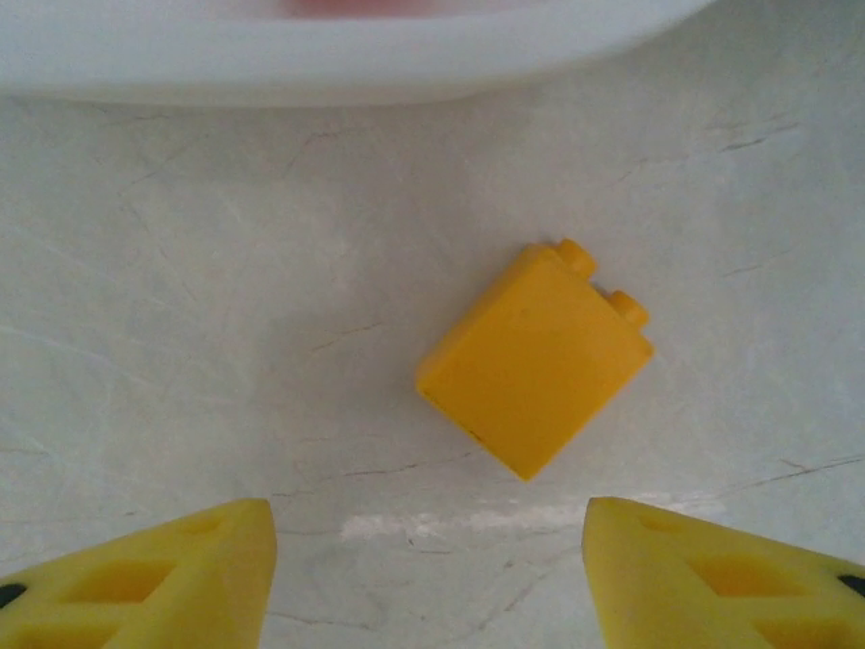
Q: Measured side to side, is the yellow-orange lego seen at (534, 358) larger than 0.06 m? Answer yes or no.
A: No.
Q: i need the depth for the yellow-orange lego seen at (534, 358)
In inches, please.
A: 4.1 in.
